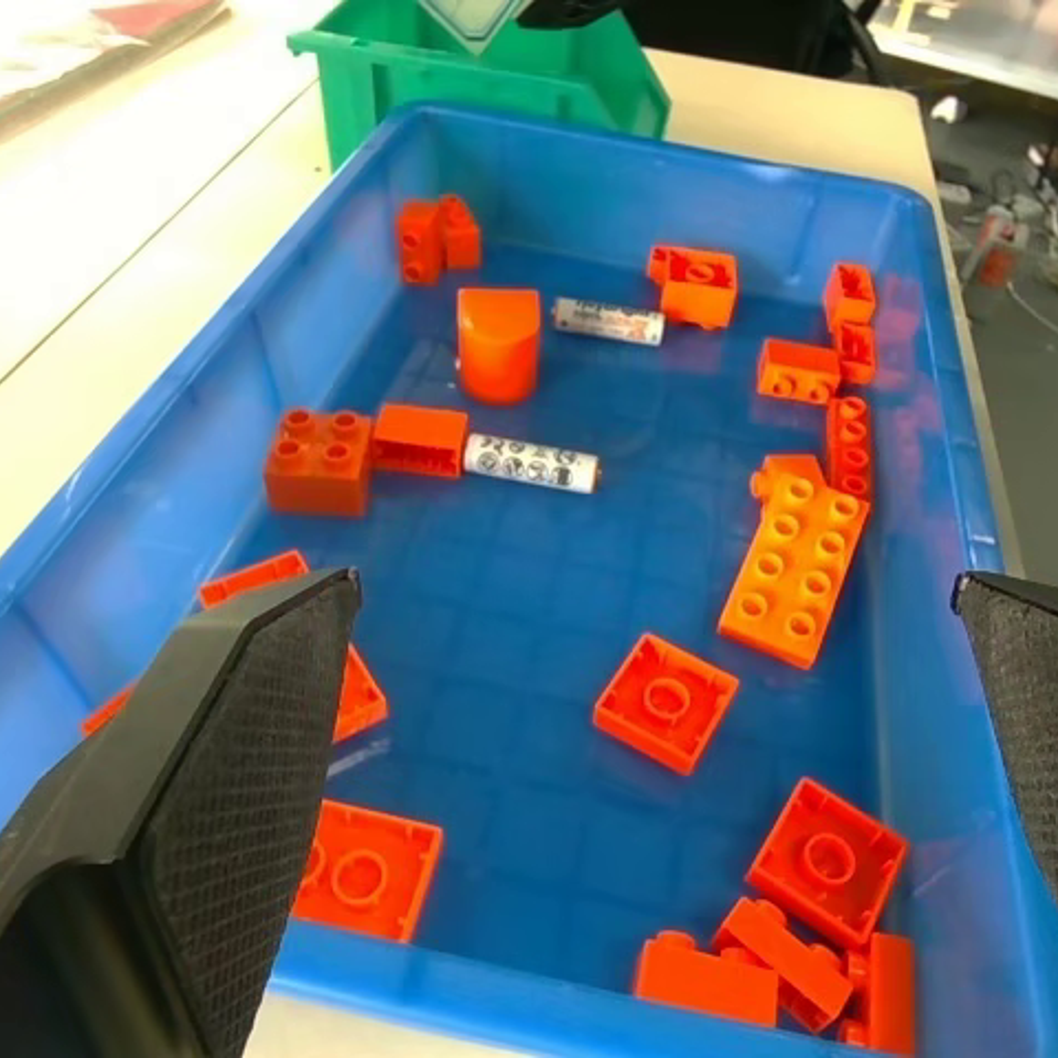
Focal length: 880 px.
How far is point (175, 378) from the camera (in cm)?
23.6
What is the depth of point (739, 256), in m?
0.393
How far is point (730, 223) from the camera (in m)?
0.384
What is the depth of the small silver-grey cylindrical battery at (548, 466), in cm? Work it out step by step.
True size ≈ 4.6 cm
Endpoints: (466, 451), (598, 476)
Size in the image = √((598 − 466)² + (476 − 451)²) = 134 px
Distance = focal length × true size / size in the image = 880 × 4.6 / 134 = 30.2 cm
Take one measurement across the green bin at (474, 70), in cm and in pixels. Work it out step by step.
True size ≈ 15.5 cm
Endpoints: (320, 85), (642, 55)
Size in the image = √((642 − 320)² + (85 − 55)²) = 323 px
